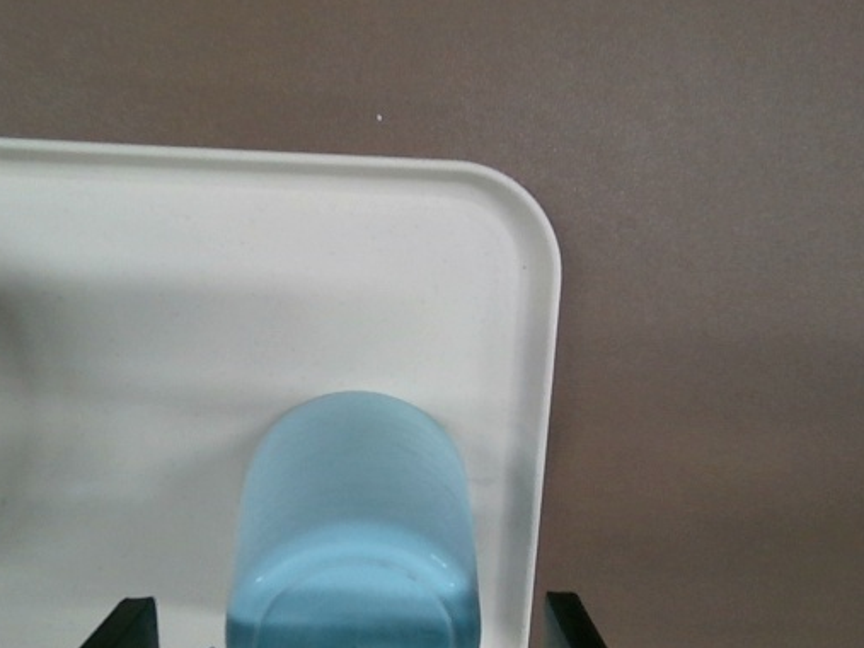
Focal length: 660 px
Horizontally, the tray at x=115, y=309 falls on this side of the gripper in the photo: left
The horizontal direction the tray at x=115, y=309 must move in the image to reach the light blue cup is right.
Toward the tray at x=115, y=309, the light blue cup must move in the image in this vertical direction: up.
toward the light blue cup, the camera-relative depth direction for the tray at x=115, y=309: closer
